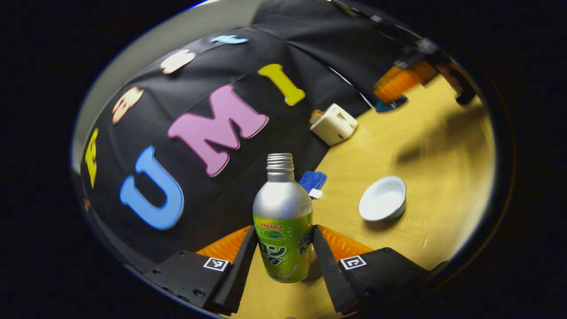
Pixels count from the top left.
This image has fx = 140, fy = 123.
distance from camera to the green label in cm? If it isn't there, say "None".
approximately 10.6 centimeters
